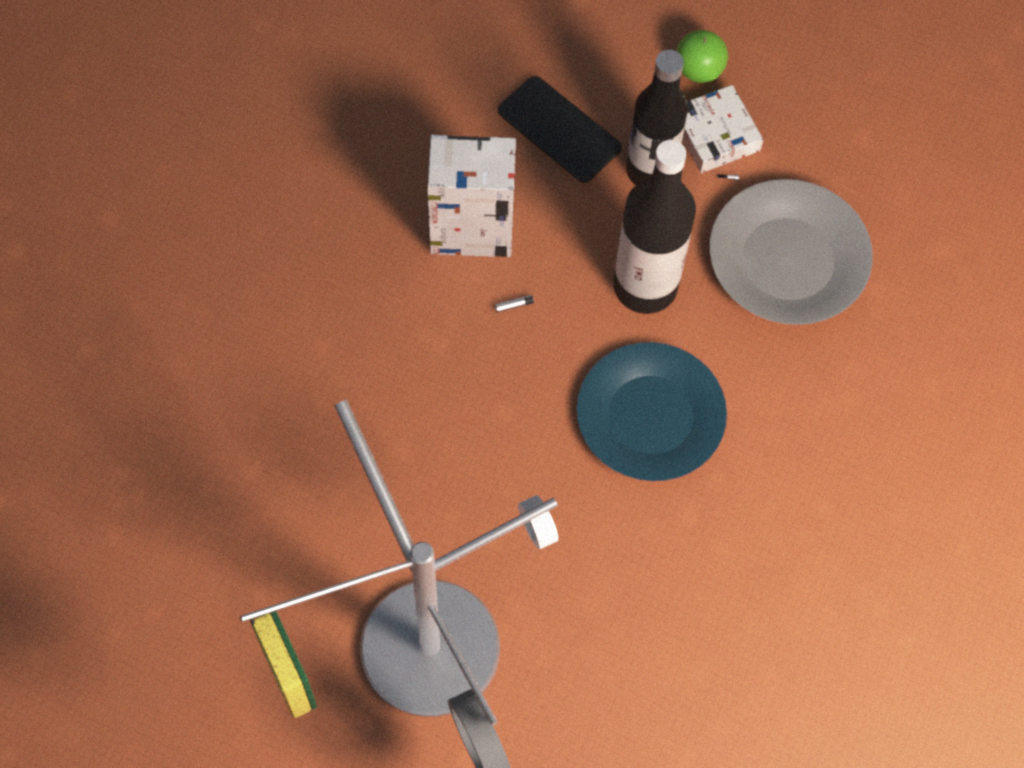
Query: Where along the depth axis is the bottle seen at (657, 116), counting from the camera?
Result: around 6.6 feet
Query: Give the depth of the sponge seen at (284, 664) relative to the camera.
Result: around 5.1 feet
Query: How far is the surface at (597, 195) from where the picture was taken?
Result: around 7.1 feet
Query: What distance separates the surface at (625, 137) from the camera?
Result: around 7.2 feet
